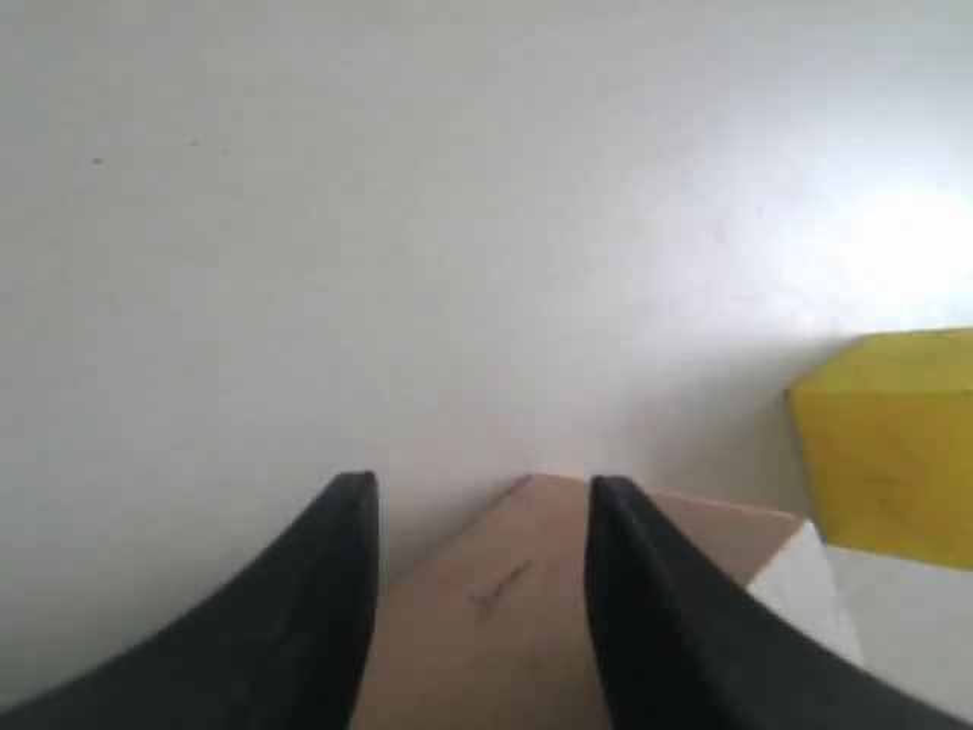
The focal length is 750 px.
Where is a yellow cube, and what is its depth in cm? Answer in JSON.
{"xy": [884, 414], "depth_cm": 23.0}
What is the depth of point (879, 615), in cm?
28.6
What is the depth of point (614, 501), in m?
0.106
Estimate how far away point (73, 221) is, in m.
0.146
